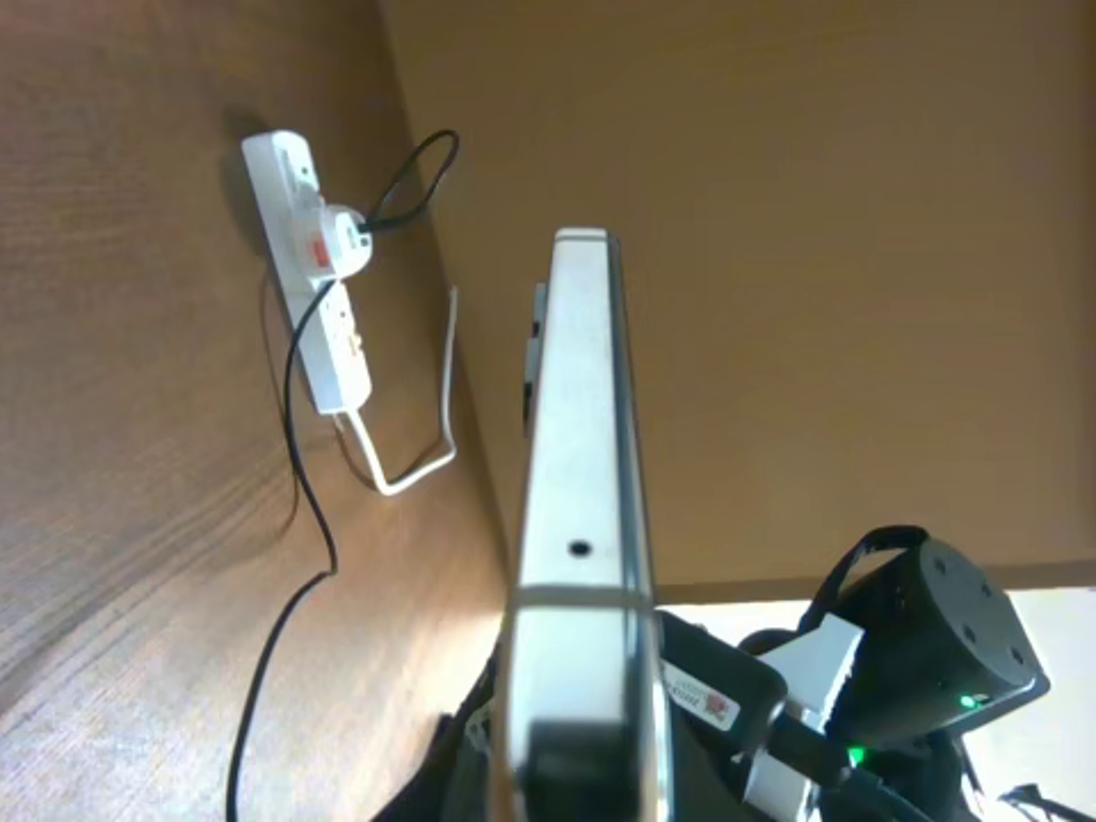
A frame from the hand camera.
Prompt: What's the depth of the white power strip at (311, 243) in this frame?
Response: 20.2 in

